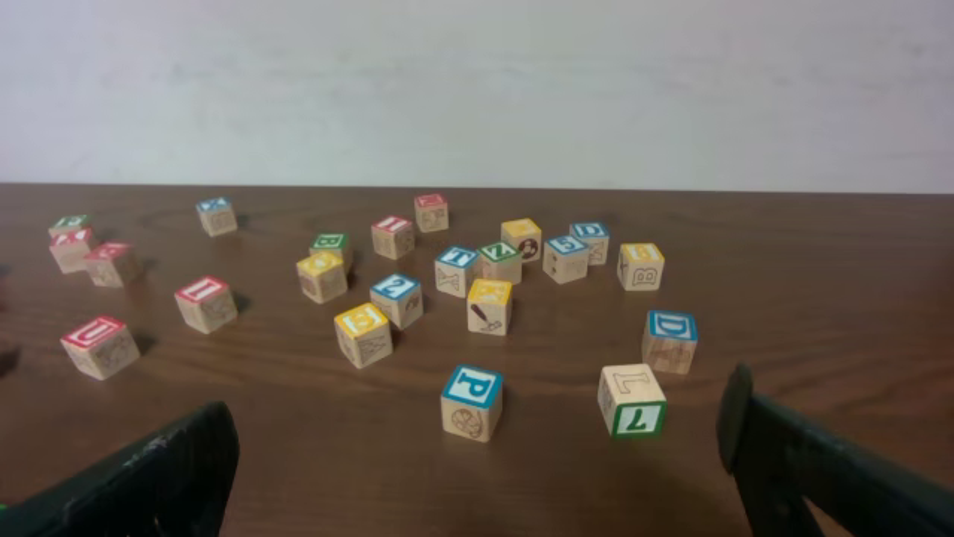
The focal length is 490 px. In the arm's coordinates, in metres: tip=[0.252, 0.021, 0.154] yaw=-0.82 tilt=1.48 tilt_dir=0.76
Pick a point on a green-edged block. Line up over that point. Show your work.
Green-edged block: at (631, 402)
Spot straight below the gripper: below the picture
Gap right in the picture ≈ 0.086 m
Gap up in the picture ≈ 0.139 m
Picture right, in the arm's axes = (cos(yaw), sin(yaw)) = (cos(-0.82), sin(-0.82)) = (0.682, -0.731)
Picture up, in the arm's axes = (-sin(yaw), cos(yaw)) = (0.731, 0.682)
Move = gap right × picture right + gap up × picture up = 0.086 × (0.682, -0.731) + 0.139 × (0.731, 0.682) = (0.160, 0.032) m
Target = tip + move = (0.252, 0.021) + (0.160, 0.032) = (0.412, 0.053) m
Length of the move = √(0.160² + 0.032²) = 0.163 m
Lined up to begin with (within 0.02 m)? 0.163 ≥ 0.02, so no
